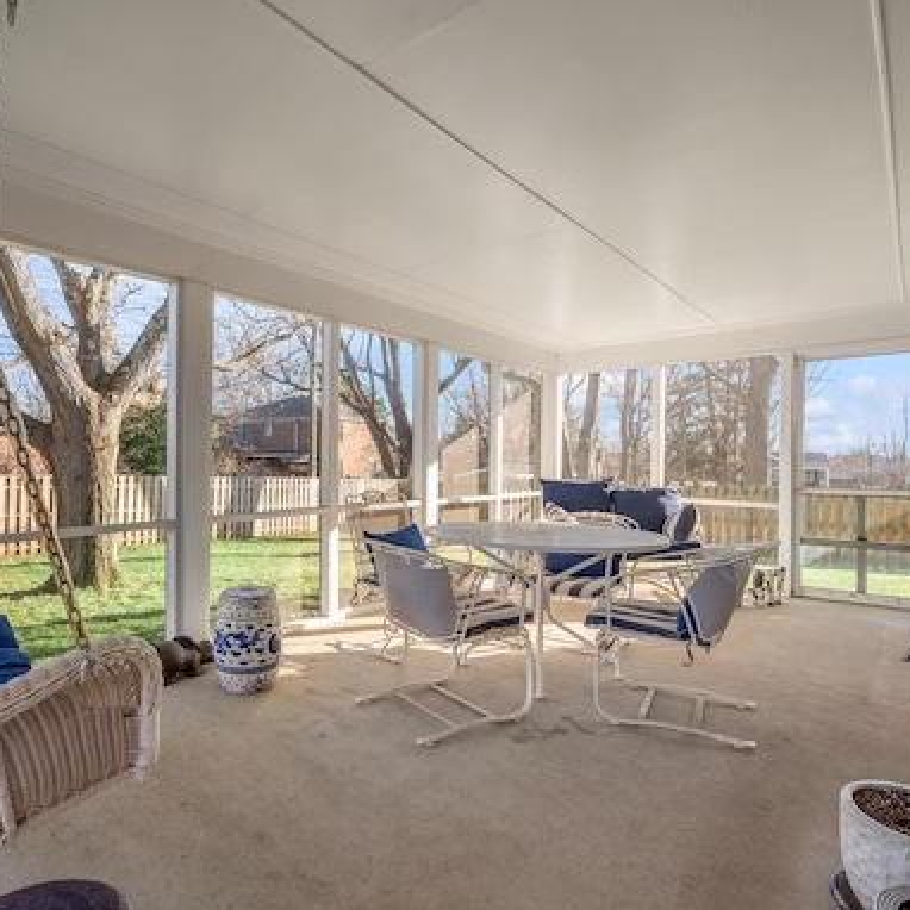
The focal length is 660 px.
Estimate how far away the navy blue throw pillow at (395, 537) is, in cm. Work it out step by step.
Edges: (362, 532), (424, 538)
Real span ~ 34.1 cm
Apparent span = sqrt((424 - 362)**2 + (538 - 532)**2) = 62 px
Distance = focal length * real span / apparent span = 660 * 34.1 / 62 = 363.0 cm
